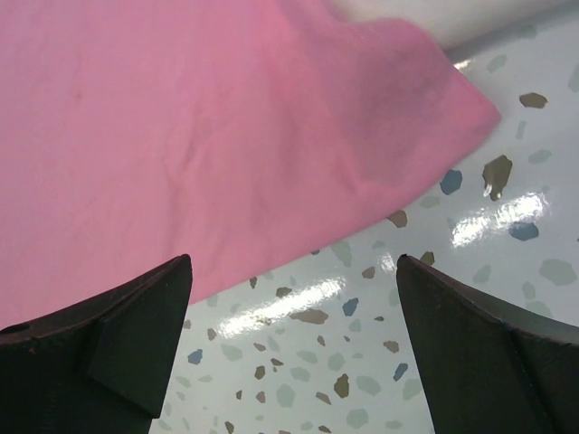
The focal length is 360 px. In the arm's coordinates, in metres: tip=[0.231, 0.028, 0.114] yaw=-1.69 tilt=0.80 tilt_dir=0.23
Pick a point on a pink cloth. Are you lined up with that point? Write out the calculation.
Pink cloth: at (233, 133)
Where the gripper would land, going straight down: (345, 229)
Gap right in the image ~ -0.083 m
Gap up in the image ~ 0.068 m
Image right, in the arm's axes = (cos(yaw), sin(yaw)) = (cos(-1.69), sin(-1.69)) = (-0.119, -0.993)
Image up, in the arm's axes = (-sin(yaw), cos(yaw)) = (0.993, -0.119)
Move = gap right * image right + gap up * image up = -0.083 * (-0.119, -0.993) + 0.068 * (0.993, -0.119) = (0.077, 0.074) m
New position = tip + move = (0.231, 0.028) + (0.077, 0.074) = (0.308, 0.102) m
Distance to move = sqrt(0.077**2 + 0.074**2) = 0.107 m
Lined up (within 0.02 m)? 0.107 >= 0.02, so no
